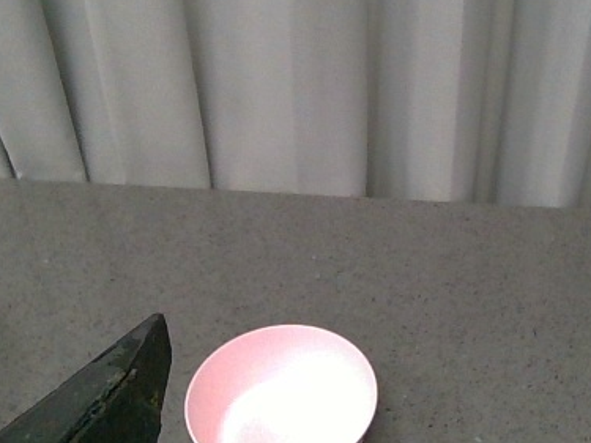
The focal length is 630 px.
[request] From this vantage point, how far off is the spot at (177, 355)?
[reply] 52.1 centimeters
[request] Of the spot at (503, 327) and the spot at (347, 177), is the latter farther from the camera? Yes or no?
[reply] Yes
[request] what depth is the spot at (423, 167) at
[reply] 68.0 centimeters
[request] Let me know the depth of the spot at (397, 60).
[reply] 62.5 centimeters
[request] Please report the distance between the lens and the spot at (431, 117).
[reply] 63.9 centimeters
